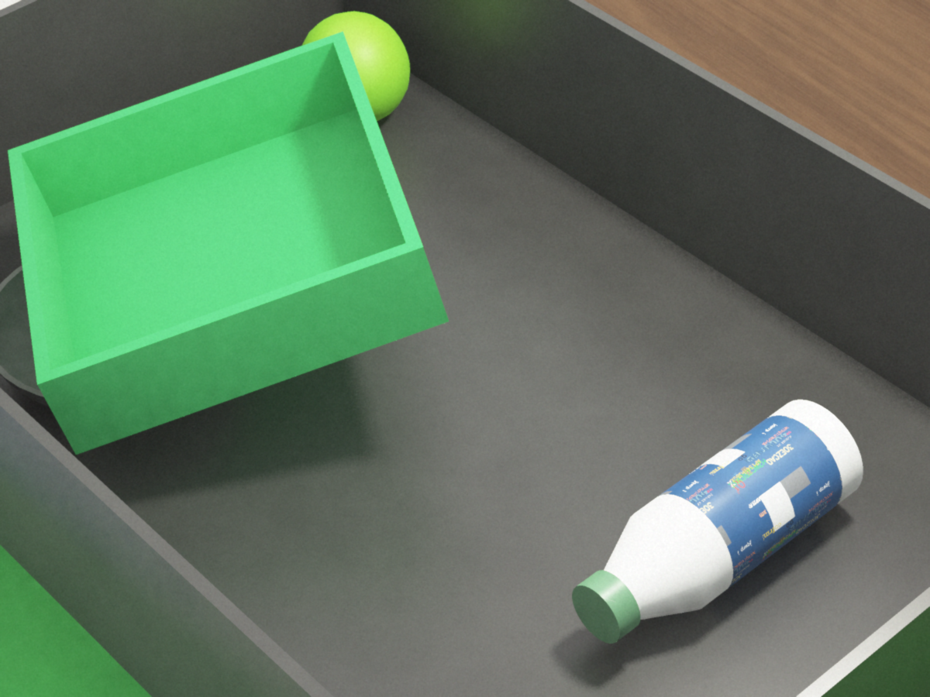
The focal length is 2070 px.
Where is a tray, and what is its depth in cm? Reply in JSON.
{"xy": [212, 241], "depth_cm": 106.0}
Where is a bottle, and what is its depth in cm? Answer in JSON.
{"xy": [722, 520], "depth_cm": 92.6}
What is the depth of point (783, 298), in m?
1.093
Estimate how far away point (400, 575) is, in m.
0.970
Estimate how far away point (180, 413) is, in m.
0.973
